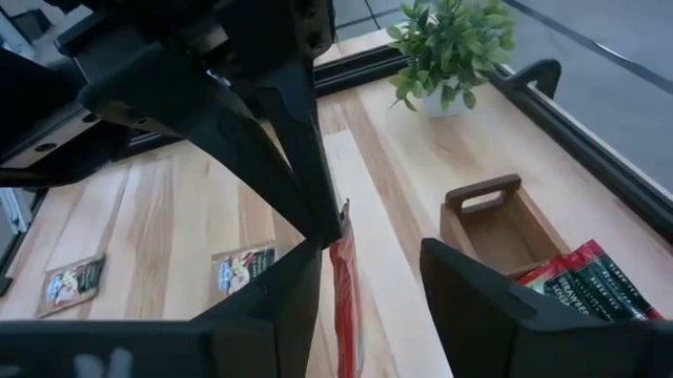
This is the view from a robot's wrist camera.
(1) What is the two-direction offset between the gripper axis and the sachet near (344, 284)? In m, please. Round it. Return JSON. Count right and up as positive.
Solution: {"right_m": -0.01, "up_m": -0.02}
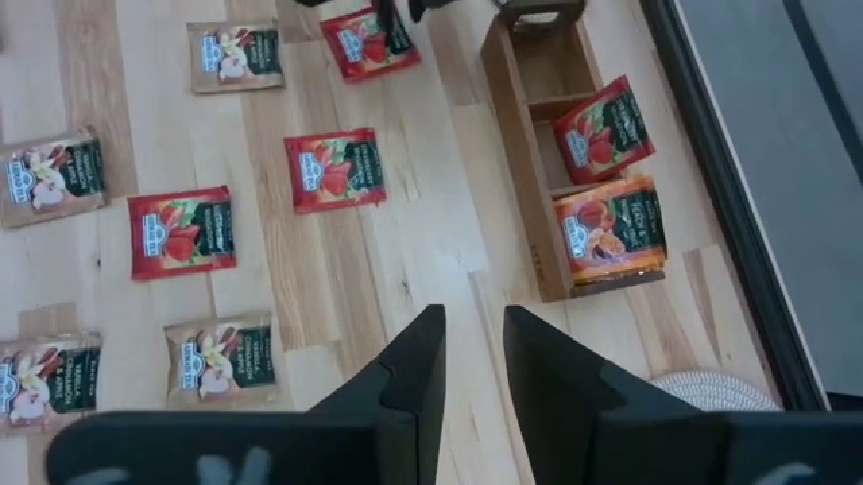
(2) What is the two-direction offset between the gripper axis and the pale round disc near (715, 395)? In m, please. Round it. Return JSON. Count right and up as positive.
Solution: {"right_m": 0.23, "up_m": -0.19}
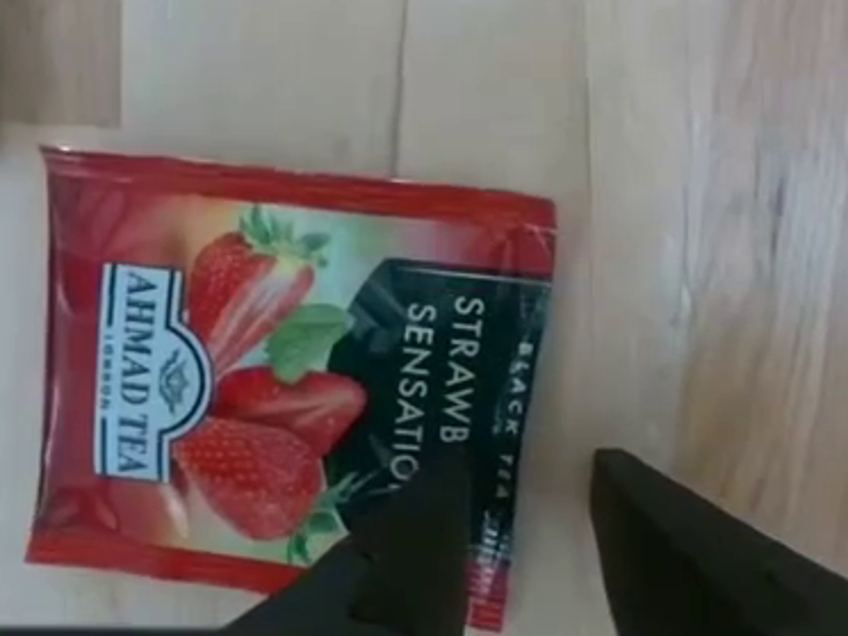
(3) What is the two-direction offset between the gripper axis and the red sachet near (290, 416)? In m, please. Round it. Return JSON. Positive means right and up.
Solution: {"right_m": -0.04, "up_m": 0.01}
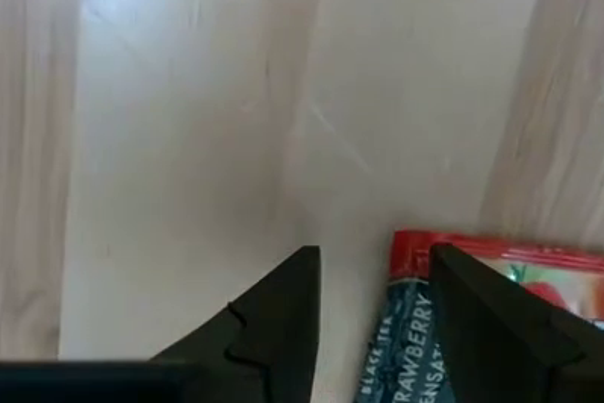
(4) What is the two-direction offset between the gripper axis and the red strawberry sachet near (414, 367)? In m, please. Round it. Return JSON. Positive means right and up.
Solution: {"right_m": 0.01, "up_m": -0.03}
